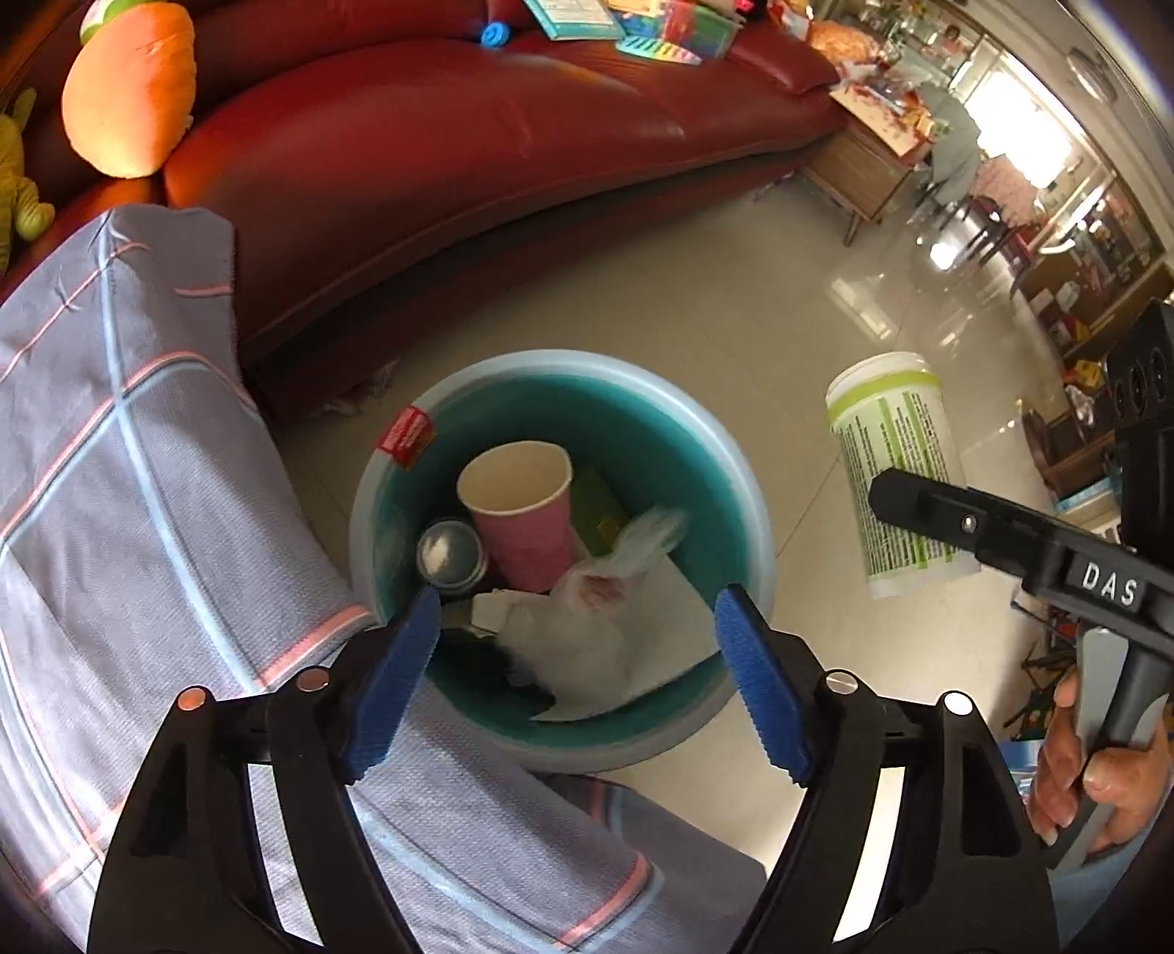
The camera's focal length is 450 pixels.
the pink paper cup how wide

2.5 in

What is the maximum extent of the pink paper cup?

3.8 in

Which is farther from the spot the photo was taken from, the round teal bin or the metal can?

The metal can

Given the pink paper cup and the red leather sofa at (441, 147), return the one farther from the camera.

The red leather sofa

